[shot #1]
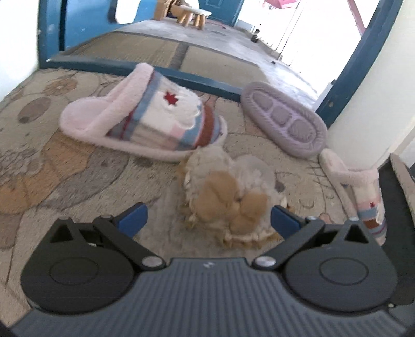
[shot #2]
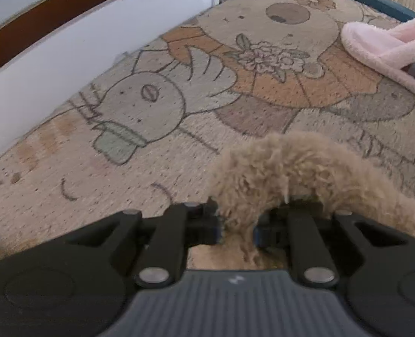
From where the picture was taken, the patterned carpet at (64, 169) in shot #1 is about 21.1cm away.
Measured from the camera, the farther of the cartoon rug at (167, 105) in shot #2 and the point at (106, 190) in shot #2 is the cartoon rug at (167, 105) in shot #2.
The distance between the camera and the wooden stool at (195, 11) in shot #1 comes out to 122.3cm.
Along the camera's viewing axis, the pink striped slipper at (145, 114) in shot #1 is 23.3cm out.
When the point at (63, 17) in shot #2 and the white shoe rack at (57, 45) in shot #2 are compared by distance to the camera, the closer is the white shoe rack at (57, 45) in shot #2.
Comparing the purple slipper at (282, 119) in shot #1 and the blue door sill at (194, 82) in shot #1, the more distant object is the blue door sill.
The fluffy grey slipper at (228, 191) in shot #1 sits 16.6cm from the camera.
